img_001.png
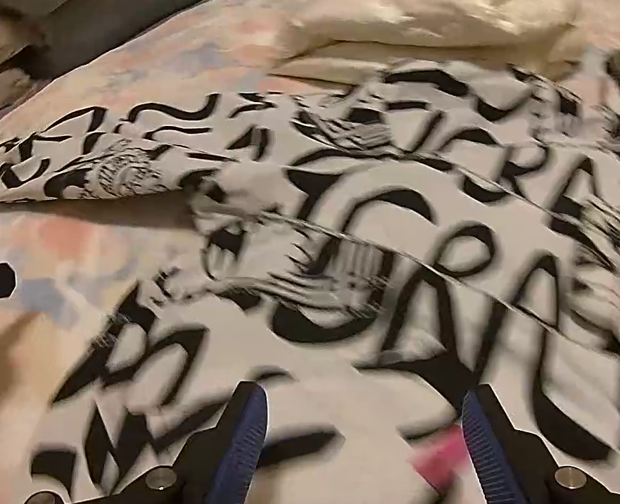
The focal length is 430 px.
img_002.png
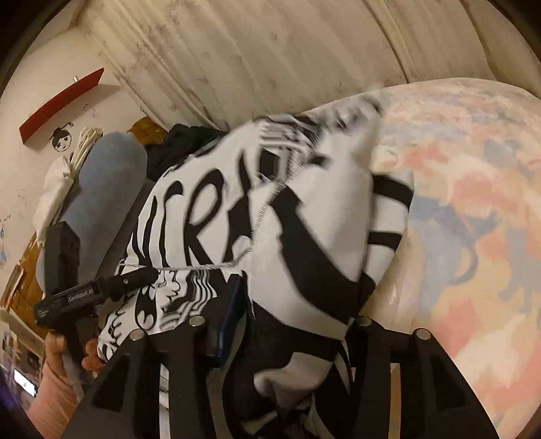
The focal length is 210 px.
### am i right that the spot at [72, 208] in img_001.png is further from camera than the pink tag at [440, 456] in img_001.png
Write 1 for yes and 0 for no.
1

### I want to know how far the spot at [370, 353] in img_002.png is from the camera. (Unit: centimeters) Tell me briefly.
Looks like 5.9 cm.

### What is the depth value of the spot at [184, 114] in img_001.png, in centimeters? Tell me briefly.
Depth: 54.1 cm.

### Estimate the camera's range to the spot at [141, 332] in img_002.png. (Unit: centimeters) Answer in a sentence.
The camera is 6.4 cm from the spot at [141, 332] in img_002.png.

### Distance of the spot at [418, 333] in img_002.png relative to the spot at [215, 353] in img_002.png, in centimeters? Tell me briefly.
Approximately 8.1 cm.

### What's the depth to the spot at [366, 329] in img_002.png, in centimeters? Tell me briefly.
I'd say 7.3 cm.

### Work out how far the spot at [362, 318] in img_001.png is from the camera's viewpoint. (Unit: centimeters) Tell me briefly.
Around 29.2 cm.

